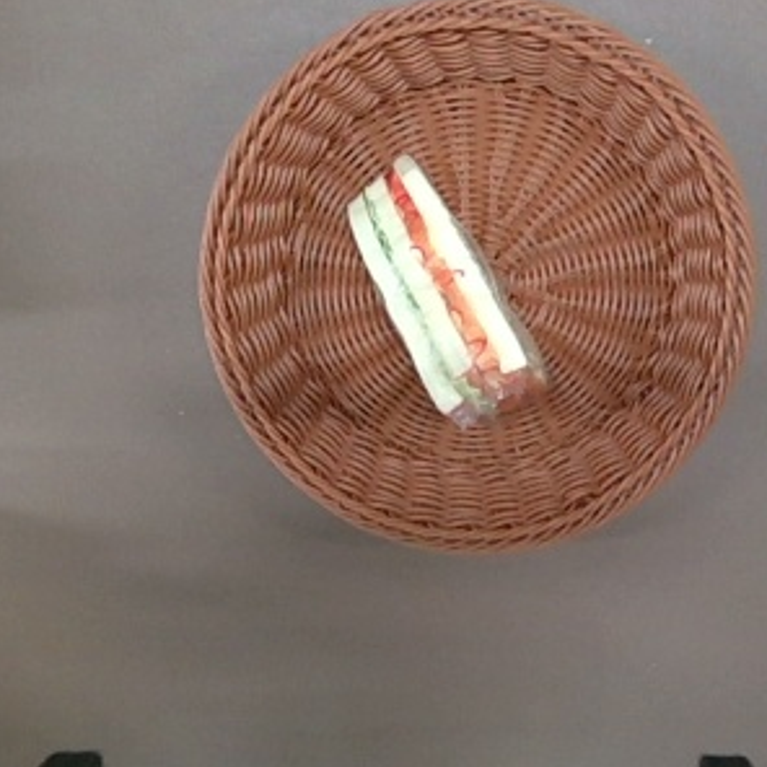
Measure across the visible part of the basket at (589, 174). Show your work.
True span ~ 29.0 cm
Opposite edges: (200, 273), (752, 273)
Span in the image = 752 - 200 = 552 px
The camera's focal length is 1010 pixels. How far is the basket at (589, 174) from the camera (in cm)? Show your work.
Depth = focal length * true span / span in the image = 1010 * 29.0 / 552 = 53.1 cm
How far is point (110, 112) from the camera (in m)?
0.558
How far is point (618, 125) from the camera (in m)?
0.540
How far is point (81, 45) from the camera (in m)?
0.548
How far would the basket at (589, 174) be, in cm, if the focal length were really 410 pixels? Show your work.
Depth = focal length * true span / span in the image = 410 * 29.0 / 552 = 21.5 cm
